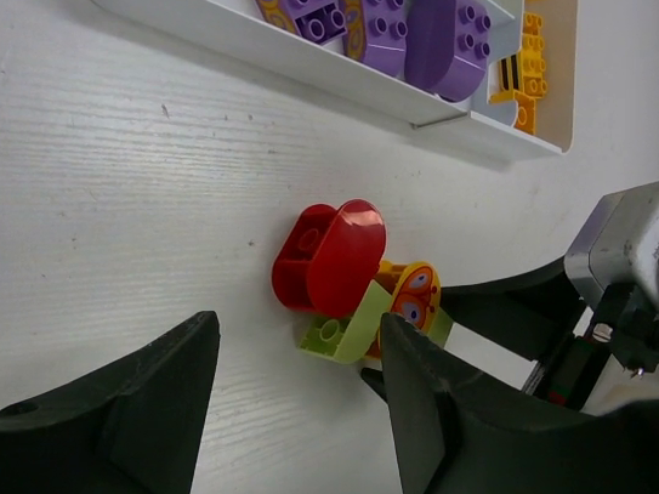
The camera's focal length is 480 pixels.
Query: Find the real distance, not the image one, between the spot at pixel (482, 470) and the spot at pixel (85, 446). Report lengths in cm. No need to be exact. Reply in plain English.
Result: The actual distance between the spot at pixel (482, 470) and the spot at pixel (85, 446) is close to 5 centimeters.
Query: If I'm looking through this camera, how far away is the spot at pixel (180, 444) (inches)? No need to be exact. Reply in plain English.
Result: The spot at pixel (180, 444) is at a depth of 4 inches.
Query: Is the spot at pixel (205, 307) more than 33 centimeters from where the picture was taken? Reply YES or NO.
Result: NO
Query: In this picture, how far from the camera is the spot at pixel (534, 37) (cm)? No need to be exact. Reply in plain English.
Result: Seen from the camera, the spot at pixel (534, 37) lies at a depth of 37 centimeters.
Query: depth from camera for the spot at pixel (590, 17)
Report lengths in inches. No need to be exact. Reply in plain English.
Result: Seen from the camera, the spot at pixel (590, 17) lies at a depth of 19 inches.
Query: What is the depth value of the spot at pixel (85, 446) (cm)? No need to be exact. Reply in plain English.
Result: The spot at pixel (85, 446) has a depth from the camera of 6 centimeters.
